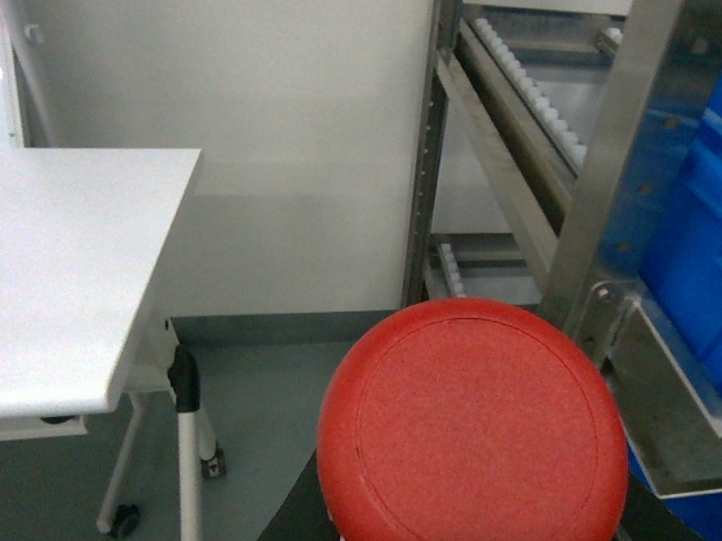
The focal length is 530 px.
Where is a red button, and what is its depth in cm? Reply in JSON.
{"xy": [475, 445], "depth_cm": 6.4}
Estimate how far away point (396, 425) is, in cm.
6.4
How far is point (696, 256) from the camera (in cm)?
42.4
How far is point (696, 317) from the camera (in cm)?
42.8
